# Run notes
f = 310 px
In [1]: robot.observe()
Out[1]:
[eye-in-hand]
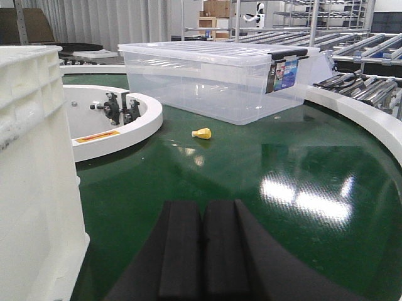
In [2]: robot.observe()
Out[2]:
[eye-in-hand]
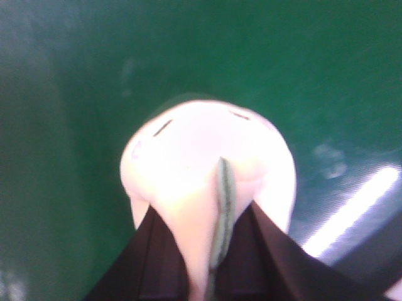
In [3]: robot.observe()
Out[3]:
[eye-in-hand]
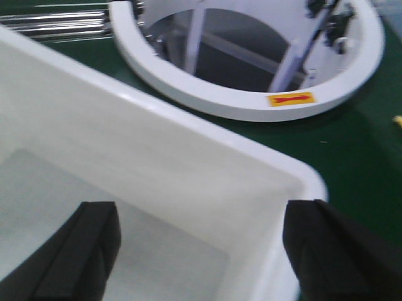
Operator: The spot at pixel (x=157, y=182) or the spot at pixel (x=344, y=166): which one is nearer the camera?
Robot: The spot at pixel (x=157, y=182)
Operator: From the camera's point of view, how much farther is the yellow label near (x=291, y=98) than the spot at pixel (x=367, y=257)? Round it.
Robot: Around 44 centimeters
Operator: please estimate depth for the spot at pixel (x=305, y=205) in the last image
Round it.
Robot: Around 10 centimeters
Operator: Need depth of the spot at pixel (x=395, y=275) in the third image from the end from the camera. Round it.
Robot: Around 33 centimeters
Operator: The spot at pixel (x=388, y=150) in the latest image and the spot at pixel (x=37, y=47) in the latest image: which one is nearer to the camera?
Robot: The spot at pixel (x=37, y=47) in the latest image
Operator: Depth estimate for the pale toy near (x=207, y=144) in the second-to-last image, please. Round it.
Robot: Around 10 centimeters
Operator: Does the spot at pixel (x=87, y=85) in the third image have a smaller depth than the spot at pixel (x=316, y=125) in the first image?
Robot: Yes
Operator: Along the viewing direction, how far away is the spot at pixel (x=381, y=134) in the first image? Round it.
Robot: Around 67 centimeters
